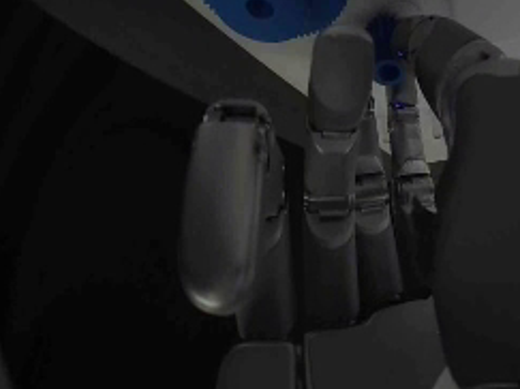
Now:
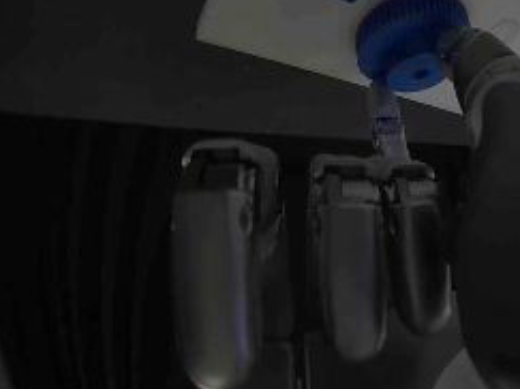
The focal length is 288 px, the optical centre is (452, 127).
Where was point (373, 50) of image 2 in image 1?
out of view
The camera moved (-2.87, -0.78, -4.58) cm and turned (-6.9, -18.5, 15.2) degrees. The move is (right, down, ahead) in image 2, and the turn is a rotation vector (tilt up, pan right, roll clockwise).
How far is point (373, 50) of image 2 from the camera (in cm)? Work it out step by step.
In image 1: out of view, so can't triangulate
Estimated depth: about 12.4 cm
